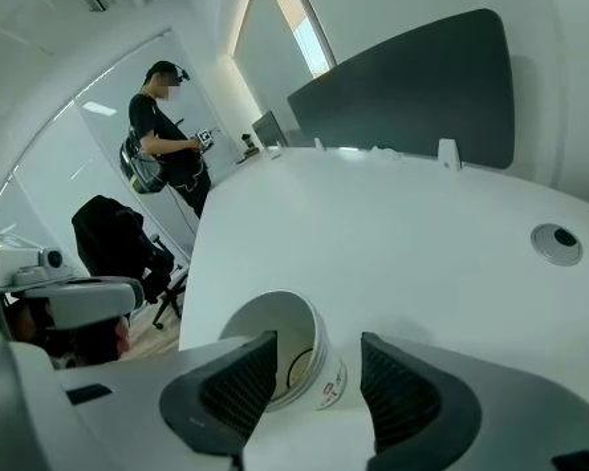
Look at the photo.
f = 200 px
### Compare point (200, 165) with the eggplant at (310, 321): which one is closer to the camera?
I'd need a view that shows the eggplant, and this one doesn't.

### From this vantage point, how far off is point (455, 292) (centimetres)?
The camera is 16.2 cm from point (455, 292).

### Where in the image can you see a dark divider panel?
(418, 94)

